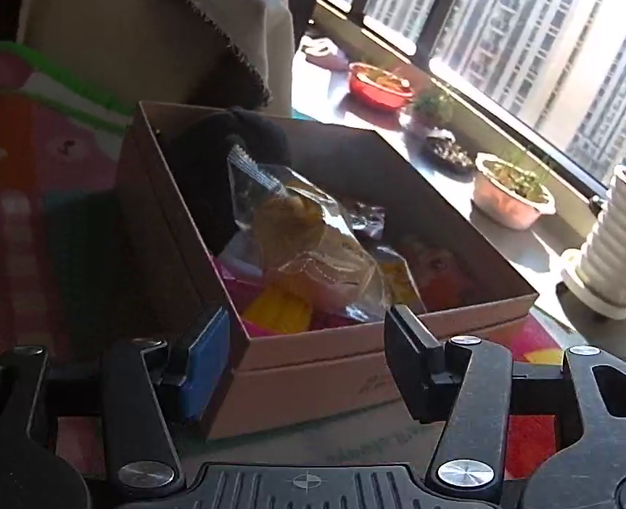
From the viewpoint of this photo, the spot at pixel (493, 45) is 2.444 m away.
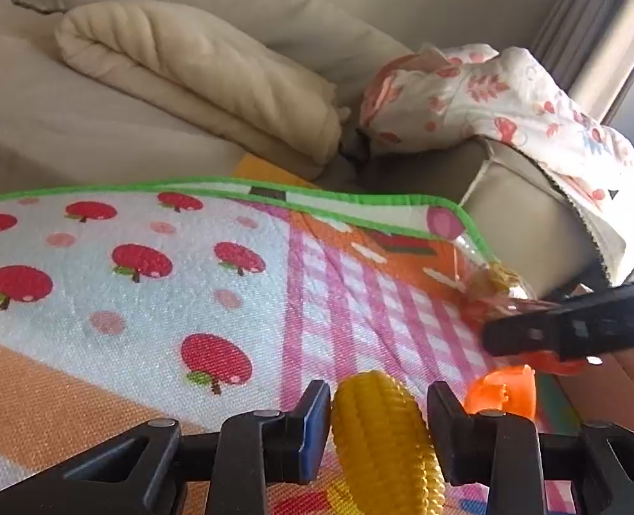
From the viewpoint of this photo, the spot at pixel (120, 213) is 0.252 m away.
